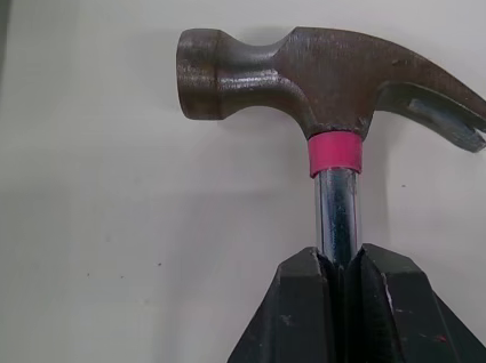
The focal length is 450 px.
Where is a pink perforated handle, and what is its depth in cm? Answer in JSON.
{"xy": [336, 148], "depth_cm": 9.9}
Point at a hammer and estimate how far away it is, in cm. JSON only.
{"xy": [328, 78], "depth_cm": 9.9}
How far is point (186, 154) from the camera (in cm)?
10.8
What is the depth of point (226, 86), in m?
0.098
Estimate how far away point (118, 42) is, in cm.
11.3
